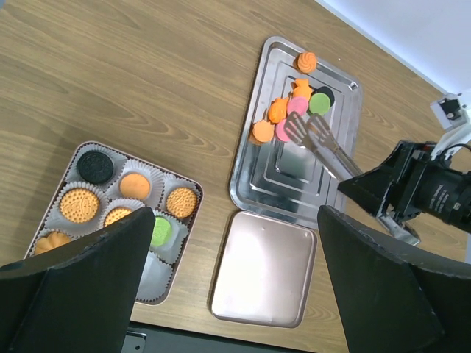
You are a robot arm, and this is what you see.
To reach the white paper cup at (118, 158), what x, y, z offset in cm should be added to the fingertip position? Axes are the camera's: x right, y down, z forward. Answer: -17.4, -4.7, 27.3
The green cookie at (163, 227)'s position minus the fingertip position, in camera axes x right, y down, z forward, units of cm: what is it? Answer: -11.3, 5.7, 29.1
